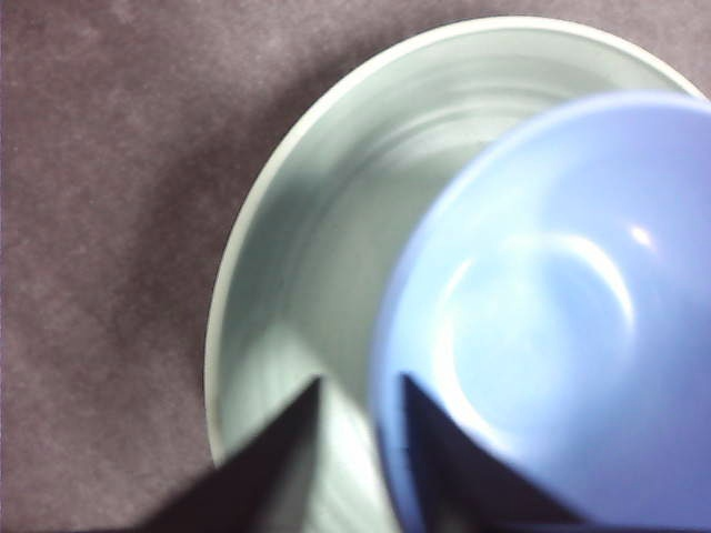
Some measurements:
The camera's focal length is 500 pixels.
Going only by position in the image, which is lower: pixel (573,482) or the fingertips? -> Pixel (573,482).
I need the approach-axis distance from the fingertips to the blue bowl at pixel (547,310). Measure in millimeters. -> Approximately 41 mm.
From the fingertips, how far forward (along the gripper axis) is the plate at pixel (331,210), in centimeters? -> Approximately 4.9 cm.
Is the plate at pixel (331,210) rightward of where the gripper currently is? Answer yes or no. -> No.
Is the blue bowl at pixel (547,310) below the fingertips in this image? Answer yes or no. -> No.
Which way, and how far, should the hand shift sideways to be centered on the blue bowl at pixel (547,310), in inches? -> Right 2.3 in.
